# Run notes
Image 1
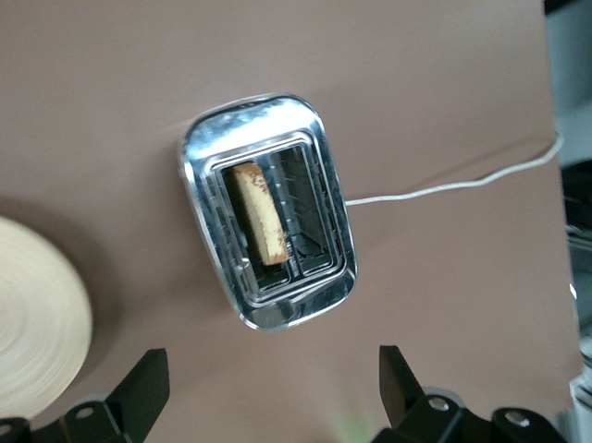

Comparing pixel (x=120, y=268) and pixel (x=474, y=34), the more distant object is pixel (x=474, y=34).
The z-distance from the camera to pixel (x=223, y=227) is 37 centimeters.
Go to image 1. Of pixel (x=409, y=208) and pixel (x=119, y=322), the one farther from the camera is pixel (x=409, y=208).
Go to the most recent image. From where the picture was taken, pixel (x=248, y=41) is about 51 centimeters away.
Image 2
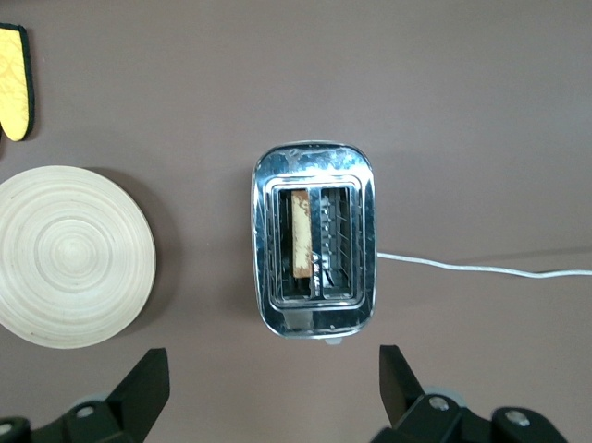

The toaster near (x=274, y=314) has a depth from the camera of 45 centimeters.
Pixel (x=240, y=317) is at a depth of 64 centimeters.
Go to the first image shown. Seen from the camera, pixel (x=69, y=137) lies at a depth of 47 centimeters.
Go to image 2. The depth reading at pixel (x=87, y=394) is 65 centimeters.
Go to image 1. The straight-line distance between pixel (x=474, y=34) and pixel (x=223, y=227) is 55 centimeters.
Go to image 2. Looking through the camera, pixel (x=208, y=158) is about 61 centimeters away.
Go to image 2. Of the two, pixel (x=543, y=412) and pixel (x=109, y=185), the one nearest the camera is pixel (x=109, y=185).
